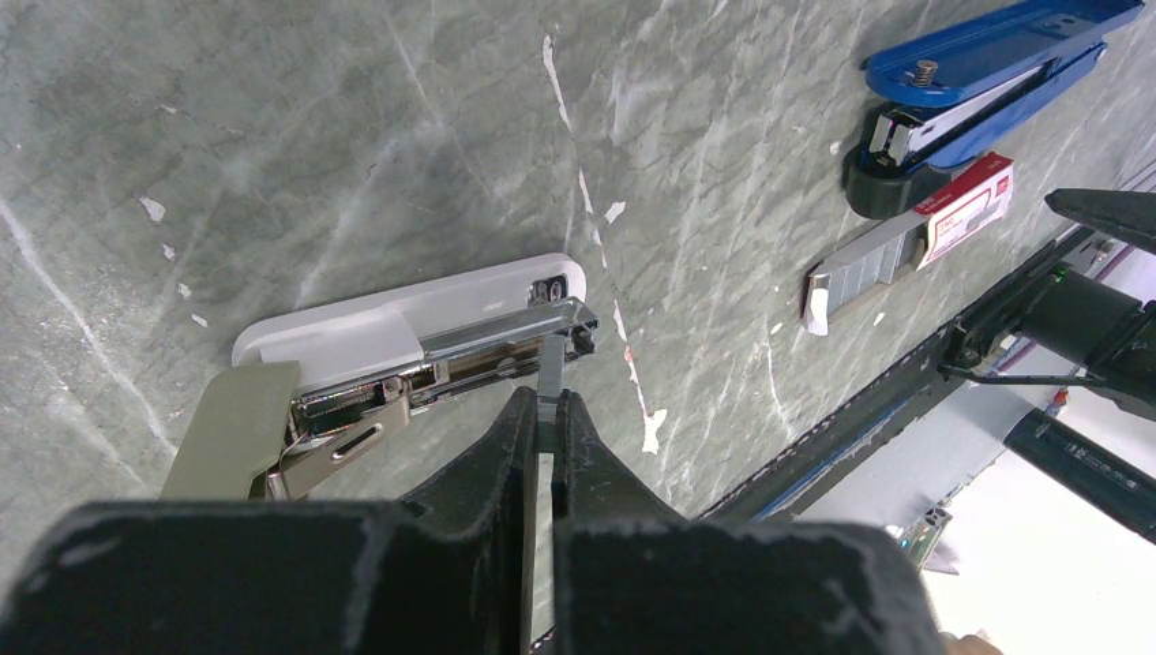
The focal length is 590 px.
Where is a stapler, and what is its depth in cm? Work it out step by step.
Pixel: (346, 365)
Edge pixels: (173, 463), (574, 262)
Apparent size = sqrt((574 - 173)^2 + (463 - 262)^2) = 449 px
Physical size ≈ 11.9 cm
Depth = focal length * physical size / apparent size = 590 * 11.9 / 449 = 15.6 cm
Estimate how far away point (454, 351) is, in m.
0.160
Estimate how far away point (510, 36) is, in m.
0.148
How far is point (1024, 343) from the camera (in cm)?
51.8
